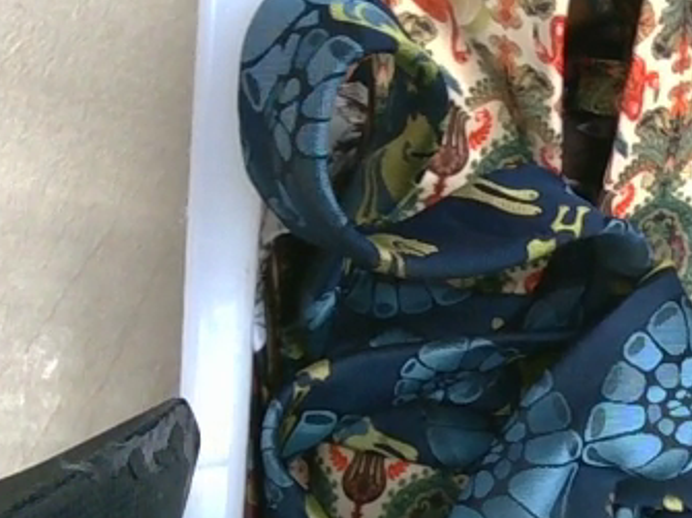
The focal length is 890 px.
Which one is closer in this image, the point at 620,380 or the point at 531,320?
the point at 620,380

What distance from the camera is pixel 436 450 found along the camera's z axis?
0.790 feet

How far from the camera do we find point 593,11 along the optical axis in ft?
0.712

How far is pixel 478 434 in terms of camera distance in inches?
9.42

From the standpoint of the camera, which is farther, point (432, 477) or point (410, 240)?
point (432, 477)

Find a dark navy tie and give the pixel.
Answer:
(608, 442)

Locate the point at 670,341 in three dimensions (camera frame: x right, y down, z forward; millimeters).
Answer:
(76, 20, 199)

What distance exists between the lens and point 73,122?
0.881ft

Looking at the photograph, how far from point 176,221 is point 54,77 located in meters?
0.052

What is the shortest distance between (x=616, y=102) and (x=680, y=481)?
0.098 m

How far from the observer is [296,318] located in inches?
8.88

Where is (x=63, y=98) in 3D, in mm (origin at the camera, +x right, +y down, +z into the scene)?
(-76, -44, 266)

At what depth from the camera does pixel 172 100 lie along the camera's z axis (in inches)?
10.87

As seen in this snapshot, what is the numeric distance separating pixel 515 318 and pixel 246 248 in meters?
0.086

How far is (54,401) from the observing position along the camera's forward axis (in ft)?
0.934

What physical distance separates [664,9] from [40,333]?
0.644 feet

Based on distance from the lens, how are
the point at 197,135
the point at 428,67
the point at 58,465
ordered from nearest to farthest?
the point at 58,465, the point at 428,67, the point at 197,135

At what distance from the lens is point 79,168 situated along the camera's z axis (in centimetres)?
27.2
